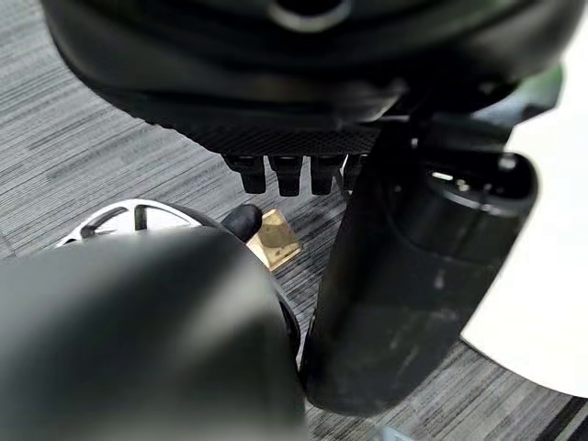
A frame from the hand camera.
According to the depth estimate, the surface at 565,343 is 11.2 inches from the camera.
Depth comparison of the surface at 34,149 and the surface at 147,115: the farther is the surface at 34,149.
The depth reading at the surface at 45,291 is 2.4 inches.
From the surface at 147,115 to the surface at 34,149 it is 28.6 inches.
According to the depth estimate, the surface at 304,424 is 3.7 inches from the camera.
